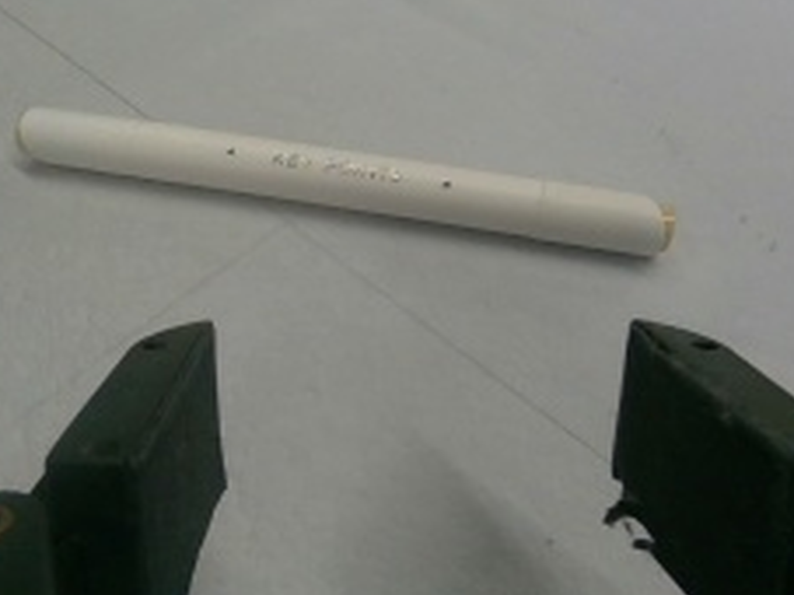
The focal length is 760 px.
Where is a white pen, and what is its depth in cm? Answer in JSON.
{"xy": [341, 180], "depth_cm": 16.5}
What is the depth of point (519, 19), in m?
0.218
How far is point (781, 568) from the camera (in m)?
0.068
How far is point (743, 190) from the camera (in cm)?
17.9
